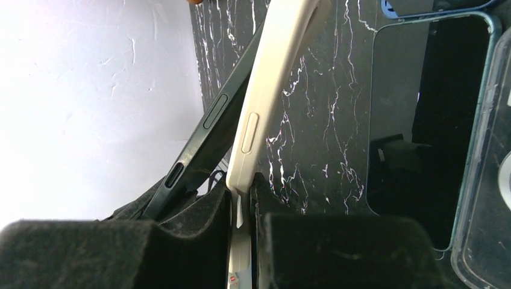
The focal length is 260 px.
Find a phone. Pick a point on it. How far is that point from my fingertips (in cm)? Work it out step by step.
Where the fingertips would meet: pixel (242, 178), depth ≈ 14.9 cm
Phone: pixel (431, 51), depth ≈ 15.2 cm
Ahead = object depth - fingertip depth = 15.2 - 14.9 = 0.3 cm
Right of the fingertips ≈ 11.1 cm
Down from the fingertips ≈ -7.4 cm
Straight-line distance = √(ahead² + right² + down²) = √(0.3² + 11.1² + (-7.4)²) = 13.3 cm
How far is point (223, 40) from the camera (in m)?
0.463
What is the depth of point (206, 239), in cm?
6.9
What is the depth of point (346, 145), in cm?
24.3
